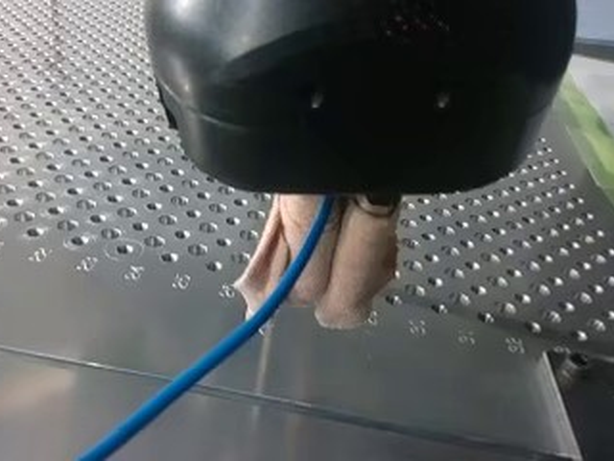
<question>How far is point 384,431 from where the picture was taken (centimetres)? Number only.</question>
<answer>19.1</answer>
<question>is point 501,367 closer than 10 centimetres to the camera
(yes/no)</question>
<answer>No</answer>
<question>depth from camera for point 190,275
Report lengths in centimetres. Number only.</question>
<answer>24.5</answer>
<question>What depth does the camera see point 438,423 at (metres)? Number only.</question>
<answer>0.197</answer>
